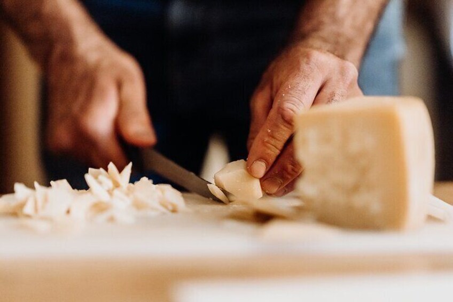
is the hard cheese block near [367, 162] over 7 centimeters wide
Yes.
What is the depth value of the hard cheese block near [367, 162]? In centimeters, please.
49.1 centimeters.
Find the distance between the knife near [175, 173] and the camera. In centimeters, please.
It's roughly 68.9 centimeters from the lens.
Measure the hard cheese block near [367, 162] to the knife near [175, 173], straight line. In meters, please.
Roughly 0.244 meters in a straight line.
